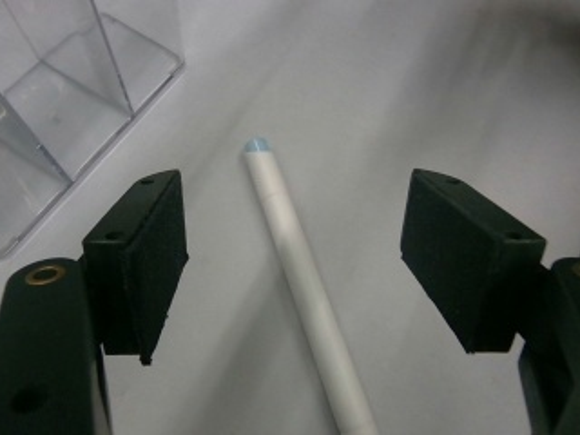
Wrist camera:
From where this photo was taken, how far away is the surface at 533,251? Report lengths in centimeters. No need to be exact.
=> 7 centimeters.
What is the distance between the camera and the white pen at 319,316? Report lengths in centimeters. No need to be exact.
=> 15 centimeters.
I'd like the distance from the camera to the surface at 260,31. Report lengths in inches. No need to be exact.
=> 8 inches.
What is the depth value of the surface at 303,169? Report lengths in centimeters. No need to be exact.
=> 18 centimeters.
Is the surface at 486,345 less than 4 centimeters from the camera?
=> No.
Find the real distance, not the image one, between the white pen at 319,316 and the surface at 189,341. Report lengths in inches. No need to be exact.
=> 2 inches.
